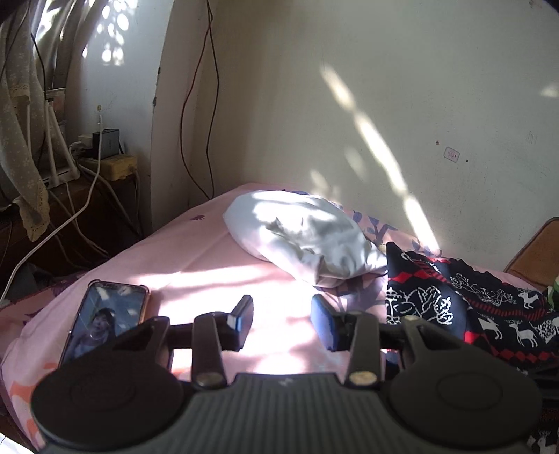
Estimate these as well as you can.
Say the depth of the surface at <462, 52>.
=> approximately 0.333 m
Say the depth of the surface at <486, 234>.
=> approximately 0.475 m
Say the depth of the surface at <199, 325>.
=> approximately 0.087 m
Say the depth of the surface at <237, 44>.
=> approximately 0.450 m
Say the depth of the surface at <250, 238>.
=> approximately 0.325 m
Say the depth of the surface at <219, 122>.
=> approximately 0.543 m
